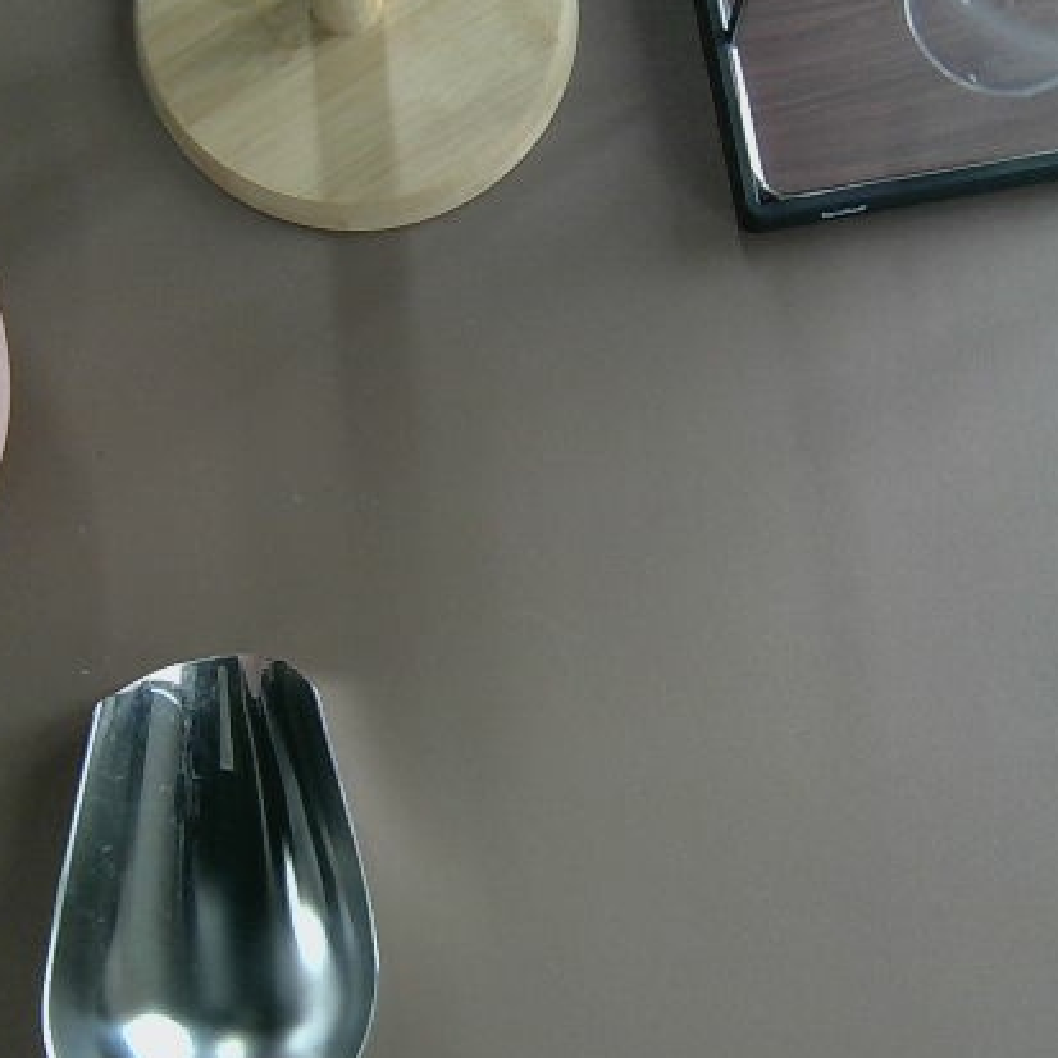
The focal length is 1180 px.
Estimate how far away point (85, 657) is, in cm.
39.5
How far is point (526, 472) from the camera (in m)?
0.40
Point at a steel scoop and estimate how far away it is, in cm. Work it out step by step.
Location: (211, 982)
Edge pixels: (57, 910), (370, 910)
Size in the image = 370 - 57 = 313 px
Actual size ~ 9.4 cm
Distance = focal length * actual size / size in the image = 1180 * 9.4 / 313 = 35.4 cm
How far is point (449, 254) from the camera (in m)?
0.41
